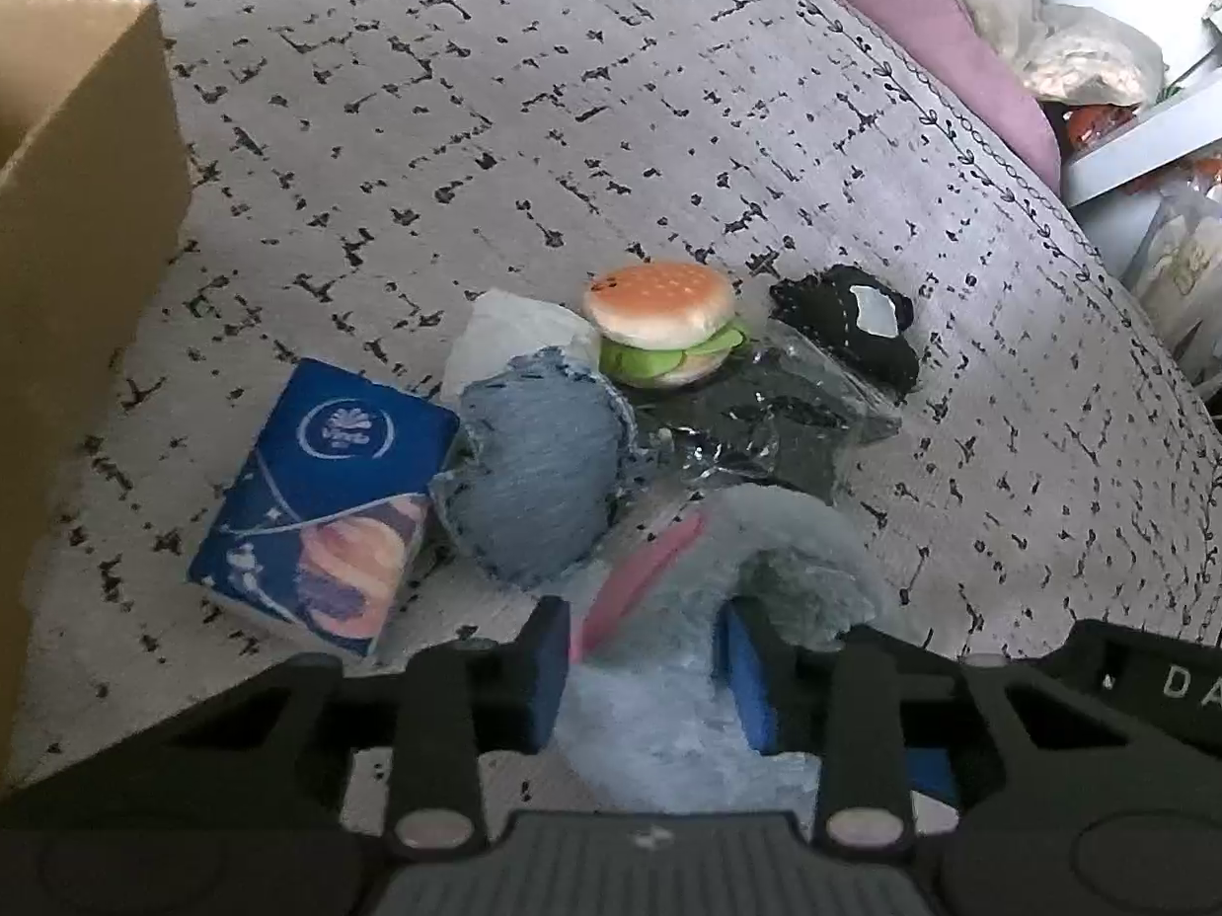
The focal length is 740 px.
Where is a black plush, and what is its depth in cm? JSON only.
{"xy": [845, 329], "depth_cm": 27.9}
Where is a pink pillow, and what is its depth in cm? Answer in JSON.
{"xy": [914, 38], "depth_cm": 47.3}
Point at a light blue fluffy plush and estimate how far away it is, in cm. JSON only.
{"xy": [658, 709], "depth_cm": 14.5}
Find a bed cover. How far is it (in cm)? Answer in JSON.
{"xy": [482, 96], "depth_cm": 27.4}
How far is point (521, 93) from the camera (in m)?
0.282
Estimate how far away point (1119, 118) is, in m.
0.524
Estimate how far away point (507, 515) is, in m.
0.182
